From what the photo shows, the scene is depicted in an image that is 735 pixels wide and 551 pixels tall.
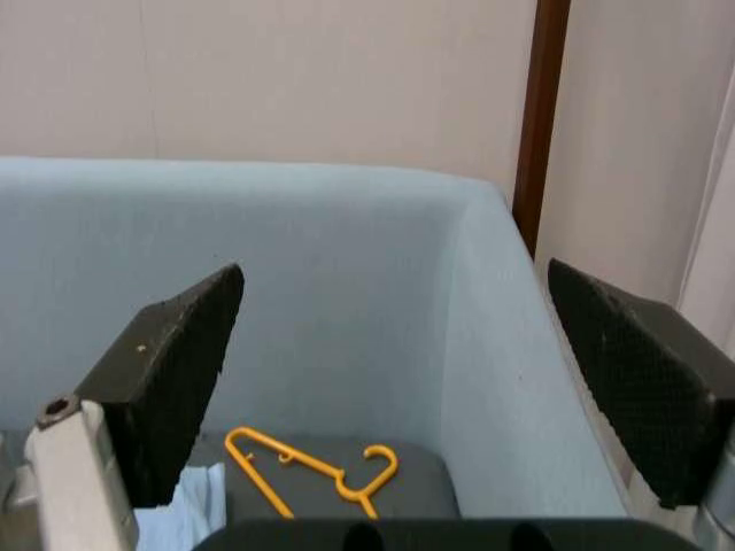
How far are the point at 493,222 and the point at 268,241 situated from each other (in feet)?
0.584

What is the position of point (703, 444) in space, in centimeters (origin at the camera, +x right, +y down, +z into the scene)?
(6.3, 2.3, 6.9)

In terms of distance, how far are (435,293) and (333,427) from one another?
5.13 inches

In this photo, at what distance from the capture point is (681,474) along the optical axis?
0.237 ft

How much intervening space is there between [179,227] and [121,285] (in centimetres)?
6.3

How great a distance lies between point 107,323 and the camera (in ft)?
1.017

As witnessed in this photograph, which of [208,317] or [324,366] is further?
[324,366]

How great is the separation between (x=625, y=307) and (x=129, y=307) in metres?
0.339

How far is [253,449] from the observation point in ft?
1.103

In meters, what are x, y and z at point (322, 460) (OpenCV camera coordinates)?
(-0.037, 0.123, 0.334)

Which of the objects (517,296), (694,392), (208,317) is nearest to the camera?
(694,392)

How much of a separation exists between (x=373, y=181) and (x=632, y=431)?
0.243 meters

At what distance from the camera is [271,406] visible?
331mm

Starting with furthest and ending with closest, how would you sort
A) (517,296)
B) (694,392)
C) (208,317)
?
(517,296) > (208,317) > (694,392)

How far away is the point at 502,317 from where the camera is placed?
25.3 centimetres

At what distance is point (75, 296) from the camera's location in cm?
30.6

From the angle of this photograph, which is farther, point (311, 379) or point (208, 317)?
point (311, 379)

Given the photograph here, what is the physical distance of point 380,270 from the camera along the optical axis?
11.90 inches

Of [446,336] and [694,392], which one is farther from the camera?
[446,336]

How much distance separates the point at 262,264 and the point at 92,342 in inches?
6.16

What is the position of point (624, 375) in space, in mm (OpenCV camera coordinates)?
(61, 17, 86)

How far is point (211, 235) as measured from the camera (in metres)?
0.299

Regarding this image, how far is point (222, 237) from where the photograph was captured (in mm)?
299
